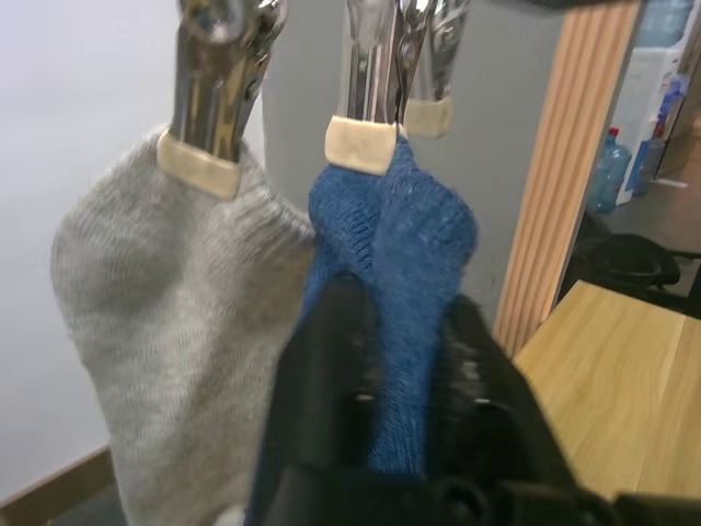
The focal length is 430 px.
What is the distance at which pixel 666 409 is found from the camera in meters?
0.308

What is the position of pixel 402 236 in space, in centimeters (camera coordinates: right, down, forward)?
(0.9, -0.5, 7.7)

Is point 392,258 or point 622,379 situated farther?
point 622,379

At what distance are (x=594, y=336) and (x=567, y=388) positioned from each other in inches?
3.15

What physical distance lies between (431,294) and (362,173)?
0.119 feet

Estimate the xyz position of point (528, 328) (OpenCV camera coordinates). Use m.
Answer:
(0.177, 0.063, 0.424)

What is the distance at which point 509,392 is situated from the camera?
0.214 feet

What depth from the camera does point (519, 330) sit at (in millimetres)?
425

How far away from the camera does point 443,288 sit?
73mm

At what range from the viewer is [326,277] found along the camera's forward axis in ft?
0.294

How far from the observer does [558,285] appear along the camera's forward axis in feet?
1.500

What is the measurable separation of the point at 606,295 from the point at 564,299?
0.042 m

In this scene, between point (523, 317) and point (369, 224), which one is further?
point (523, 317)

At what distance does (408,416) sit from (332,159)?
6.0cm

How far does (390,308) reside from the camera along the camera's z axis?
7.1cm

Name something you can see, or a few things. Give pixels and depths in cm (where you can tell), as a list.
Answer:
- wooden post (559, 164)
- blue sock (404, 252): 7.5 cm
- light grey sock (164, 308)

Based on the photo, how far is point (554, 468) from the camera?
0.201 feet

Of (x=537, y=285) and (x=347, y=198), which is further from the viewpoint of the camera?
(x=537, y=285)
